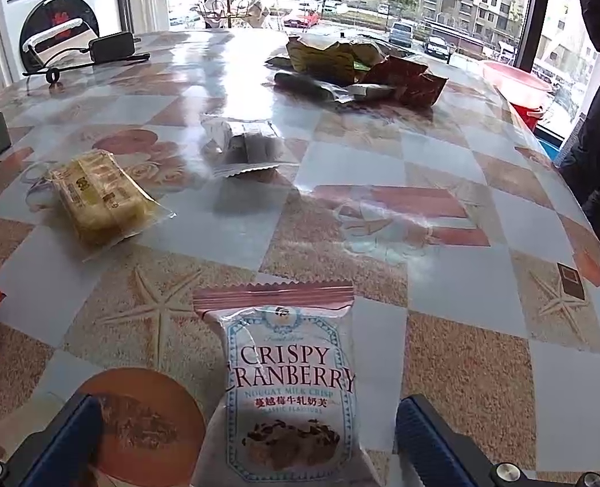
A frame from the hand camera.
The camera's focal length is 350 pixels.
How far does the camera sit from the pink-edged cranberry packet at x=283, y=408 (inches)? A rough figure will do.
4
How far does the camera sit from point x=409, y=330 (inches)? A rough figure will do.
5
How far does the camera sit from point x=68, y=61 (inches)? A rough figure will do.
19
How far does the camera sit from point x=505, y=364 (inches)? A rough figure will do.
5
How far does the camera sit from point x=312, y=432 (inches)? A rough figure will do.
3
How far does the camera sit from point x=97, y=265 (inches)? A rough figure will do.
6
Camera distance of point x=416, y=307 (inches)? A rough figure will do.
6
